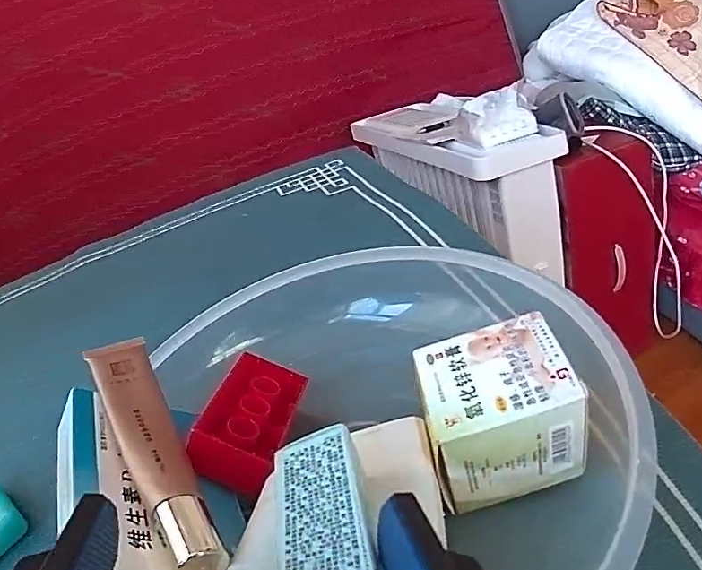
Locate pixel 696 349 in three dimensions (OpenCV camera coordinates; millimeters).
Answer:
(867, 121, 1172)

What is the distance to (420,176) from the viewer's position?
3.509 feet

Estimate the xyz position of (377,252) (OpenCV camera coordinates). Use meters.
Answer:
(0.013, -0.016, 0.271)

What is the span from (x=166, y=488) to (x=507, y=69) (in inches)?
62.73

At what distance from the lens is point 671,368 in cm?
114.4

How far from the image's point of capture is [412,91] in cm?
139.7

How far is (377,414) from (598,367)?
97 millimetres

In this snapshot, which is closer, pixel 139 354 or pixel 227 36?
pixel 139 354

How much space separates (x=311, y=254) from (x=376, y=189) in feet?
0.367

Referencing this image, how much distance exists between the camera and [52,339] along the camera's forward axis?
39.0 cm

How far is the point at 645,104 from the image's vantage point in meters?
1.171

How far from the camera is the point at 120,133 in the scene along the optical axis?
116.5 centimetres

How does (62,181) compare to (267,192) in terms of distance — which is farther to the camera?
(62,181)

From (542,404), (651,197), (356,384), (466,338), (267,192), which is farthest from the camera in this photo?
(651,197)

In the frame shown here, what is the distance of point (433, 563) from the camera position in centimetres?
8.6

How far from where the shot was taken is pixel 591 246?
3.344 feet

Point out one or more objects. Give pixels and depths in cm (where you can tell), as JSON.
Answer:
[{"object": "gold-capped tube", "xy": [158, 461], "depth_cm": 17.2}, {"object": "pale blue printed box", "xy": [328, 541], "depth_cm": 11.9}, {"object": "clear bowl", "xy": [606, 371]}]

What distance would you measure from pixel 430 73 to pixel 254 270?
1.185 metres
